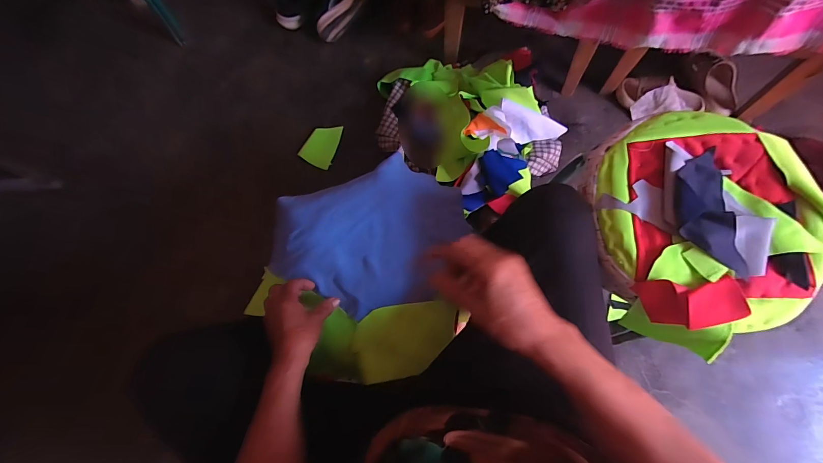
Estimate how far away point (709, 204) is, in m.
0.418
